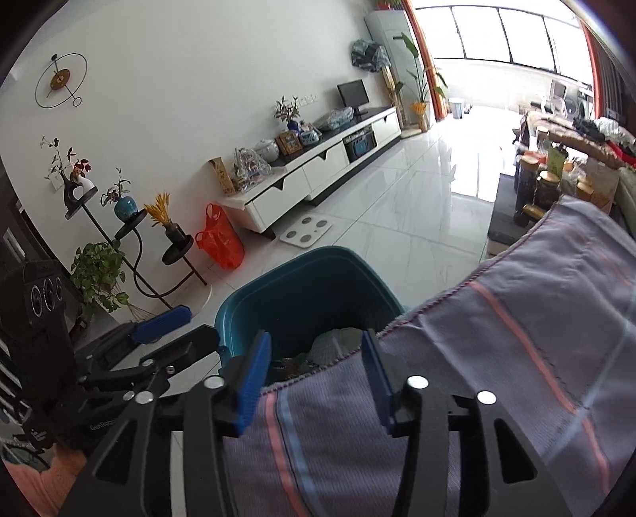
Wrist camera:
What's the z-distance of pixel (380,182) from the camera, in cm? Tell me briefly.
The camera sees pixel (380,182) at a depth of 178.4 centimeters.
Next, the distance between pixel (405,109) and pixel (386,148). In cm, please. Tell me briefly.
Straight-line distance, pixel (405,109) to pixel (386,148): 84.1 centimeters.
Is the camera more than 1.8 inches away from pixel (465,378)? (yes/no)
Yes
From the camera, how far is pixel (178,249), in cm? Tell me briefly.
Relative to the camera, pixel (178,249) sits at a depth of 133.3 centimeters.
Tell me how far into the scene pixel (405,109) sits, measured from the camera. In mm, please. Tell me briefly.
The estimated depth of pixel (405,109) from the camera is 2358 millimeters.
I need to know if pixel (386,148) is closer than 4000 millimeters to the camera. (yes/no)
Yes
